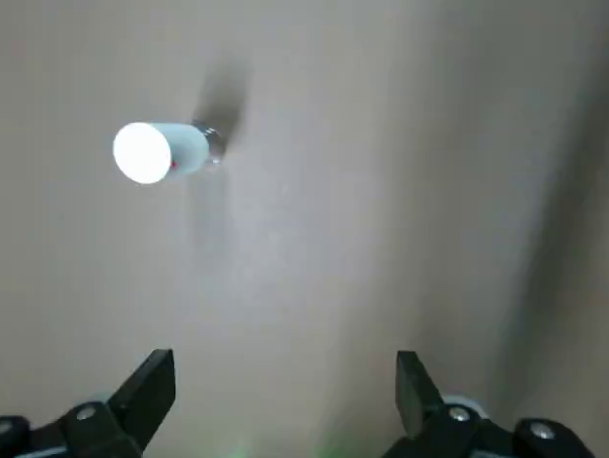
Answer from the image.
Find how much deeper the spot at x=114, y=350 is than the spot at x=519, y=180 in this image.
129 mm
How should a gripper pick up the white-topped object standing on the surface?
Close the jaws gently around its sides and lift it straight up, keeping it upright.
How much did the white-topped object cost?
The photo doesn't show its price, so I can't tell.
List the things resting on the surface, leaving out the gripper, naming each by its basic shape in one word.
Cylinder
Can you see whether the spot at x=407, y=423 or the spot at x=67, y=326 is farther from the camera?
the spot at x=67, y=326
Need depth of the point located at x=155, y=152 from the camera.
374 mm
